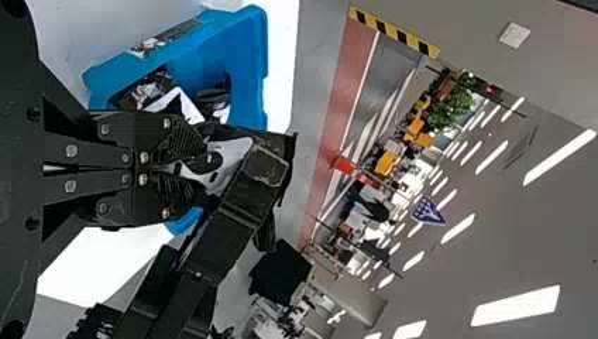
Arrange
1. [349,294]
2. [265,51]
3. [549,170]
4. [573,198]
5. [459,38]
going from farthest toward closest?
[349,294] → [549,170] → [573,198] → [459,38] → [265,51]

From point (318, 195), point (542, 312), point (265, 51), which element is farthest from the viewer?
point (318, 195)

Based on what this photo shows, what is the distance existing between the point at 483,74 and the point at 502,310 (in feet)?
7.783

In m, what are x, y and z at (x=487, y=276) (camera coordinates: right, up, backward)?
(2.289, -1.314, -3.686)

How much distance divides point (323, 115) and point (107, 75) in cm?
336.2

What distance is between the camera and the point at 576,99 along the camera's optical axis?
190.5cm

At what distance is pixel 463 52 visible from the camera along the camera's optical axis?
2.137 metres

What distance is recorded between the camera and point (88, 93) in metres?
0.327

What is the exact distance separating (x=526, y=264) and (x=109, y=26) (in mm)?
4021

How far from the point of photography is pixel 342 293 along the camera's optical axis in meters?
6.451

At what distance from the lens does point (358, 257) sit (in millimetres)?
7521

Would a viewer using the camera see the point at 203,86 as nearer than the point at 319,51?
Yes

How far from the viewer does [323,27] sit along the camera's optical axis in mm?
2430

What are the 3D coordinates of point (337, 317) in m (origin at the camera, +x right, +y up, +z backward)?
(0.830, -3.220, -6.574)

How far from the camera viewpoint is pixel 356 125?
5005mm

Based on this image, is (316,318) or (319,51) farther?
(316,318)

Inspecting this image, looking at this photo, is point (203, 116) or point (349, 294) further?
point (349, 294)

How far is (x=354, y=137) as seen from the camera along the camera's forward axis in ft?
17.848

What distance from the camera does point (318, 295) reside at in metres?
6.644

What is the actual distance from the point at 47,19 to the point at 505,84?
8.213 feet

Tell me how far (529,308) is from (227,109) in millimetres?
3398

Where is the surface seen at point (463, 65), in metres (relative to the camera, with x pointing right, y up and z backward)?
(1.185, 0.743, -2.191)

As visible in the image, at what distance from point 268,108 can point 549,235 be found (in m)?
3.738
